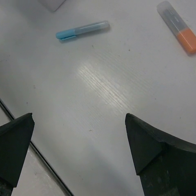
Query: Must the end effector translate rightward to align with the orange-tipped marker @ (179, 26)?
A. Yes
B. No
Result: A. Yes
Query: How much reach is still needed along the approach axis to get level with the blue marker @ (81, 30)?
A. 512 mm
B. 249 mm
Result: B. 249 mm
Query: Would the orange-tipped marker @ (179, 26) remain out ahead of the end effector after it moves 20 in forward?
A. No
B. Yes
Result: A. No
